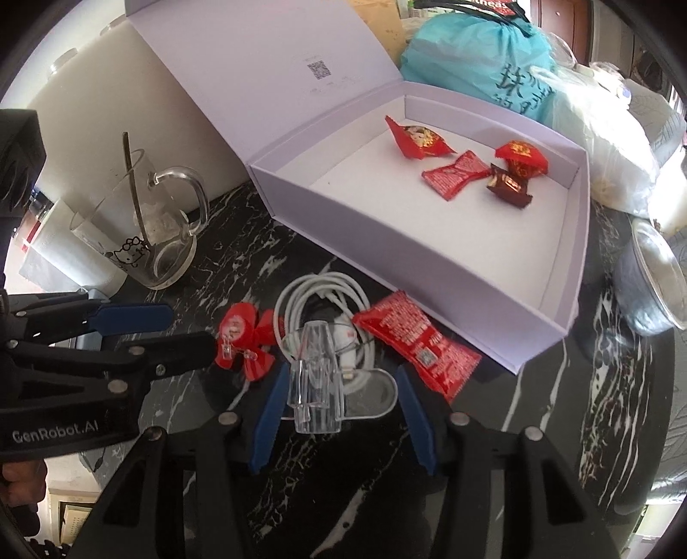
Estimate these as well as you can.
The distance of the black marble table @ [241, 267] from point [336, 267] is about 7.8 centimetres.
From the viewpoint of this photo, the black marble table @ [241, 267] is 20.2 centimetres away.
The scene depth at point [140, 173] is 14.0 centimetres.
Depth-wise, of point [508, 279] and the open lilac box @ [430, 275], the nearer is the open lilac box @ [430, 275].
Between point [440, 311] and the red snack packet @ [421, 344], the distance is 2.6 centimetres.
Between the red snack packet @ [421, 344] and point [263, 283], the nearer to the camera turns out to be the red snack packet @ [421, 344].
Looking through the camera, point [336, 267] is about 18.8 centimetres away.
Point [532, 220] and point [440, 311] differ in depth, and the closer of them is point [440, 311].
